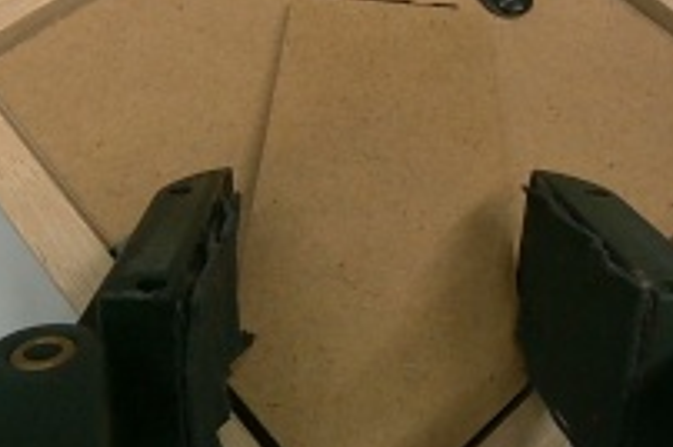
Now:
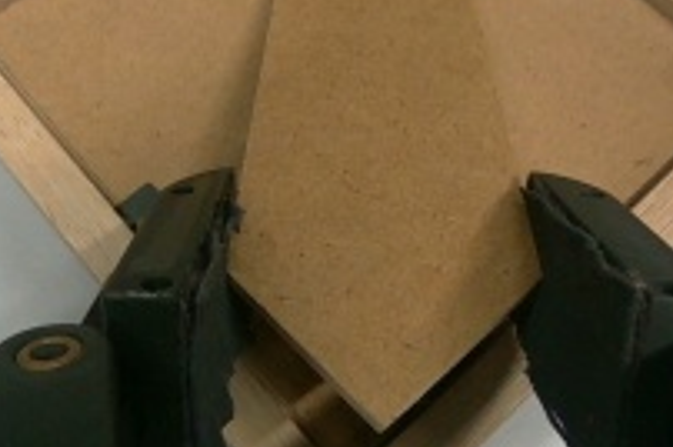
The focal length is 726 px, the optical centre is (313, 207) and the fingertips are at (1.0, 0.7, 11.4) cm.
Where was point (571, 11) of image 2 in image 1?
[596, 48]
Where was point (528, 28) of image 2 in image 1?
[550, 65]
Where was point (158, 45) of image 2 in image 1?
[163, 84]
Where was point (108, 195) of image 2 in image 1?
[103, 236]
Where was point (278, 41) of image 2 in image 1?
[287, 78]
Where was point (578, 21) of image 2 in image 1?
[603, 58]
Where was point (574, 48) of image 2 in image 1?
[600, 85]
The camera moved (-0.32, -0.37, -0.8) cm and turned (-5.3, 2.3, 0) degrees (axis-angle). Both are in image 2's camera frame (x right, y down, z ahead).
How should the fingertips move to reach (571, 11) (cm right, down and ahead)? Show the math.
Same point in image 1: (596, 48)
Lens distortion: small
Corrected for the turn = (596, 48) rotated by (5.3, -2.3, 0) degrees = (569, -21)
Shift in y = -21 - 11 = -32 px
Pixels from centre = -21 - 207 = -228 px
Depth = (focal length * move down - pixels from centre * move ahead) / shift = (726 * (-0.37) - (-228) * (-0.8)) / (-32) = (-268.62 - 182.4) / (-32) = -451.02 / (-32) = 14.1 cm
Right of the camera = (x - centre x) * depth / focal length = (571 - 313) * 14.1 / 726 = 5.0 cm
Down from the camera = (y - centre y) * depth / focal length = (11 - 207) * 14.1 / 726 = -3.8 cm
From the fingertips = (right, down, depth) - fingertips = (5.0, -3.8, 14.1) - (1.0, 0.7, 11.4) = (4.0, -4.5, 2.7) cm
Between the fingers? no
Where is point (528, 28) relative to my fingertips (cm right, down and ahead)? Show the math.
Same point in image 1: (550, 65)
Lens distortion: small
Corrected for the turn = (550, 65) rotated by (5.3, -2.3, 0) degrees = (523, -4)
Shift in y = -4 - 28 = -32 px
Pixels from centre = -4 - 207 = -211 px
Depth = (focal length * move down - pixels from centre * move ahead) / shift = (726 * (-0.37) - (-211) * (-0.8)) / (-32) = (-268.62 - 168.8) / (-32) = -437.42 / (-32) = 13.7 cm
Right of the camera = (x - centre x) * depth / focal length = (528 - 313) * 13.7 / 726 = 4.1 cm
Down from the camera = (y - centre y) * depth / focal length = (28 - 207) * 13.7 / 726 = -3.4 cm
From the fingertips = (right, down, depth) - fingertips = (4.1, -3.4, 13.7) - (1.0, 0.7, 11.4) = (3.1, -4.1, 2.3) cm
Between the fingers? no
